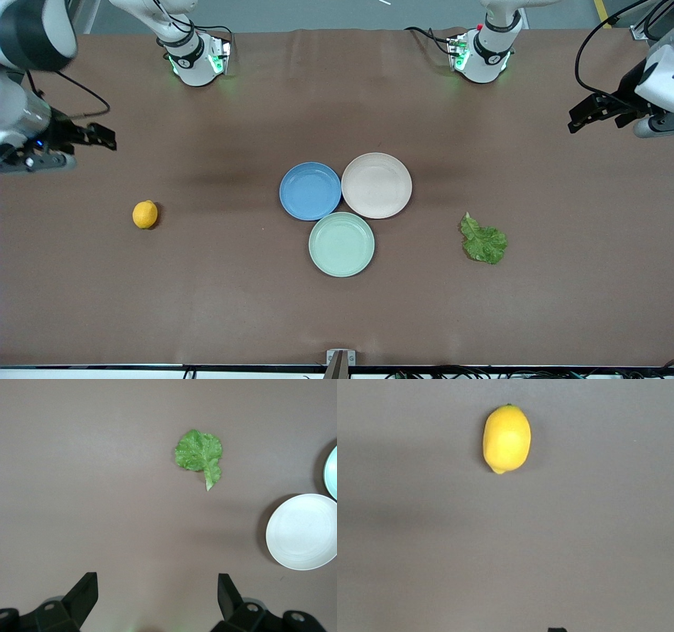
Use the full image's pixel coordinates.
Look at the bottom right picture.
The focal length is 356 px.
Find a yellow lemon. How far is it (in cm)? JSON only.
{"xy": [508, 440], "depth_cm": 44.8}
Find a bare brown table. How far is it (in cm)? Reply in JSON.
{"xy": [354, 394], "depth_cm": 47.1}
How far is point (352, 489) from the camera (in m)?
0.509
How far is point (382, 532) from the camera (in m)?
0.529
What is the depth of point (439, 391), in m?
0.475
